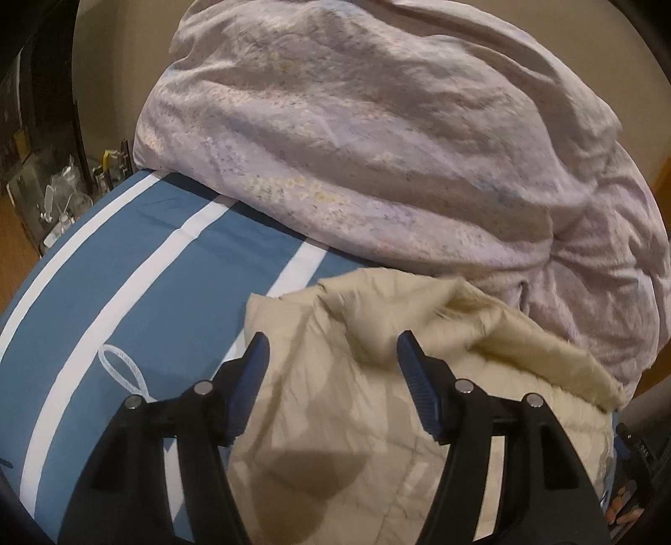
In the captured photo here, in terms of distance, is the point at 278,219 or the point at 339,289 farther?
the point at 278,219

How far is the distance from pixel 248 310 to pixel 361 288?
0.100 m

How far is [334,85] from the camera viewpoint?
210 millimetres

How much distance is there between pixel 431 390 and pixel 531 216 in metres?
0.255

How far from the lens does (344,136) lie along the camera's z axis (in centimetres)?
23.0

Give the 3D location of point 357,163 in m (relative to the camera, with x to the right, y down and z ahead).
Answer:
(0.023, -0.110, 0.240)

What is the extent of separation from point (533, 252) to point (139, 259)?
45.5 centimetres

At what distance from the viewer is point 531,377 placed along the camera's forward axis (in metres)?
0.207

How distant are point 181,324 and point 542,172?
1.258 feet

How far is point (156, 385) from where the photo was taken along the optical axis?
0.158 metres

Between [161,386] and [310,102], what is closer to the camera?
[161,386]

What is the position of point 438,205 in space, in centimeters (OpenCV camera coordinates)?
(10.9, -7.2, 25.0)

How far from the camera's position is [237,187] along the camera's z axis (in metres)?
0.264

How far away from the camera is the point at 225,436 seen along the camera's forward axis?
62 millimetres

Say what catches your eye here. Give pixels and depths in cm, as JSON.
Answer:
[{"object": "lilac duvet", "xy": [378, 147], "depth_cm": 22.8}, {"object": "blue striped bedcover", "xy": [126, 294], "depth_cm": 19.0}]

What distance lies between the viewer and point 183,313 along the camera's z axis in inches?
7.95

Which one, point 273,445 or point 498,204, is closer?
point 273,445

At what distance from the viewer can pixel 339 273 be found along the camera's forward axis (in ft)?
0.911
